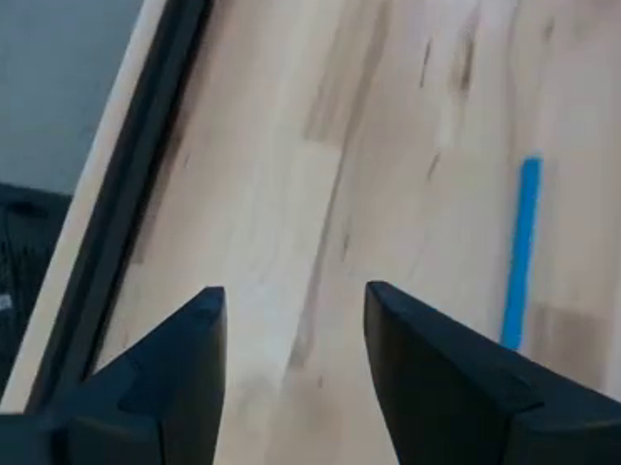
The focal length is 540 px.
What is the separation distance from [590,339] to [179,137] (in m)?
0.220

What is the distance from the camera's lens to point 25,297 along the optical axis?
0.565 metres

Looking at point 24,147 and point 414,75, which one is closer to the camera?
point 414,75

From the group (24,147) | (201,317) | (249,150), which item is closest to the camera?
(201,317)

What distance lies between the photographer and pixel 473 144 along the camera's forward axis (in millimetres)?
275

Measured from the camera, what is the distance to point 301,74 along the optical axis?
295 mm

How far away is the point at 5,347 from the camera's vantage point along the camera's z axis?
1.825 feet

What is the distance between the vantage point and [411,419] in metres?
0.086

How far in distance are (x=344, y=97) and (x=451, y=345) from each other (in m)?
0.226

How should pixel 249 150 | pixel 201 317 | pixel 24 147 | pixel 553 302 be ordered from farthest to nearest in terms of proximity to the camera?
pixel 24 147 > pixel 249 150 > pixel 553 302 > pixel 201 317

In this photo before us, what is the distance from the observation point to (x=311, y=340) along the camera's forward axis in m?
0.260

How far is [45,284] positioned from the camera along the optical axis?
27.5 centimetres

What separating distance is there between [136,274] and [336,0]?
0.616 feet

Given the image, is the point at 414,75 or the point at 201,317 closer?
the point at 201,317

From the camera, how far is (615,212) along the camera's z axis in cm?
26.1

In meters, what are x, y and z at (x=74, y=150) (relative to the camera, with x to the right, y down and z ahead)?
(-0.582, -0.201, 1.265)

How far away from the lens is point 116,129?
0.291m

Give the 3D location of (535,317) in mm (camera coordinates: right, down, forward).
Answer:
(97, 37, 253)

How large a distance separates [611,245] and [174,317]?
0.229 meters

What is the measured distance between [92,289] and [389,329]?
0.703ft

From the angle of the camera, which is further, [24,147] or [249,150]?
[24,147]

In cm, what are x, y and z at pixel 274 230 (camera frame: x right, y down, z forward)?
(-1.9, -0.1, 27.5)
